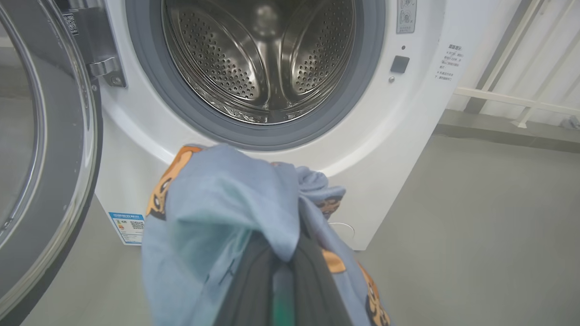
- Locate the washing machine door and estimate the distance from the camera (mm).
- x=56, y=151, 199 mm
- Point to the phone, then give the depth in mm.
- I don't see any phone in this image.
- distance from camera to the spot at pixel x=377, y=15? (in mm)
- About 303 mm.
